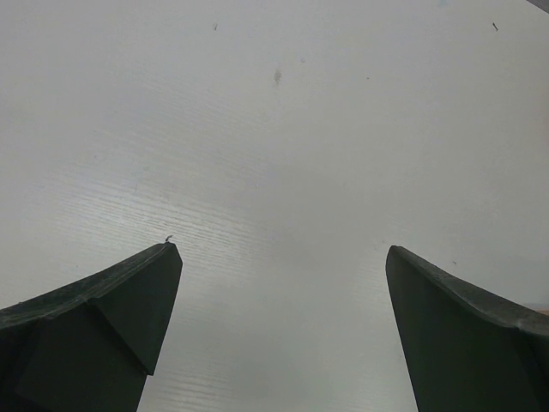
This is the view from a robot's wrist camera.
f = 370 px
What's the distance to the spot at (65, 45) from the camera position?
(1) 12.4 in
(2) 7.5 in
(1)
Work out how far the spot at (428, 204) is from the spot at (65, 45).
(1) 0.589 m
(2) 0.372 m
(2)
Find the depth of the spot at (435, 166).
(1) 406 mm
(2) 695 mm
(1)
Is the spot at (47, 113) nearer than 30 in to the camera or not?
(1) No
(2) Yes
(2)
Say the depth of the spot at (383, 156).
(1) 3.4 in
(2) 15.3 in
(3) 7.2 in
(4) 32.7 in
(2)
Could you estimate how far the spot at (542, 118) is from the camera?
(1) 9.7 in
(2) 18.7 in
(2)
